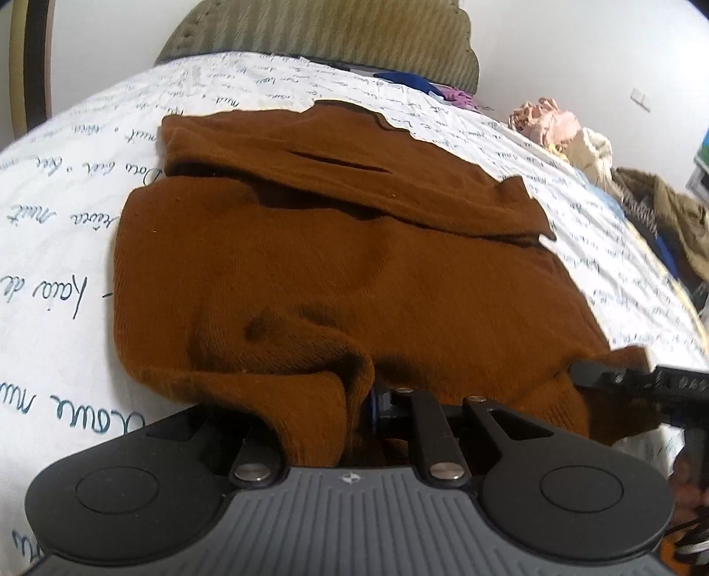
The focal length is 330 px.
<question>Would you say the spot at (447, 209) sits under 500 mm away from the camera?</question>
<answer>Yes.</answer>
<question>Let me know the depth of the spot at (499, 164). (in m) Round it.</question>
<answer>About 0.54 m.</answer>
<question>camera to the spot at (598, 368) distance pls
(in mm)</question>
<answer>About 164 mm.</answer>
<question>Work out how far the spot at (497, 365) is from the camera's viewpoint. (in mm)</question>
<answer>About 175 mm.</answer>
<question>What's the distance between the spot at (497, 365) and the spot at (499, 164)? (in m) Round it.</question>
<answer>About 0.50 m.</answer>
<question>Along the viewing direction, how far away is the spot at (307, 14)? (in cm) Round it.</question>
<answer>About 94 cm.</answer>
